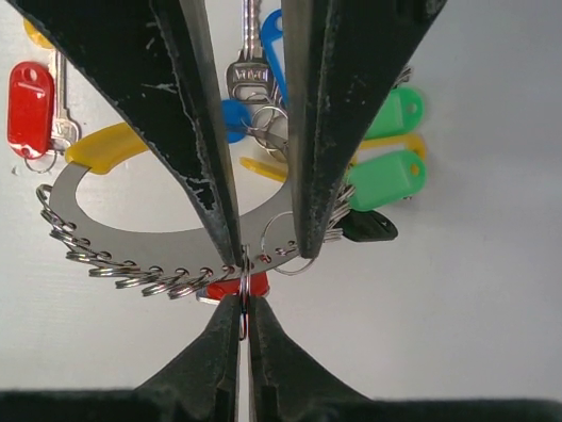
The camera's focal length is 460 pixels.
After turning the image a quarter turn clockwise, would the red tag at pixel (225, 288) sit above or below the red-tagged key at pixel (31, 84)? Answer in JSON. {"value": "below"}
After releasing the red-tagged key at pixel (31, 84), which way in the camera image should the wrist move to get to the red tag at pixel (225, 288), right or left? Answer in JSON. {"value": "right"}
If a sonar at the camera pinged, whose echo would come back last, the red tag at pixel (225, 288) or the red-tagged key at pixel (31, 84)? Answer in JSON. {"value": "the red-tagged key"}
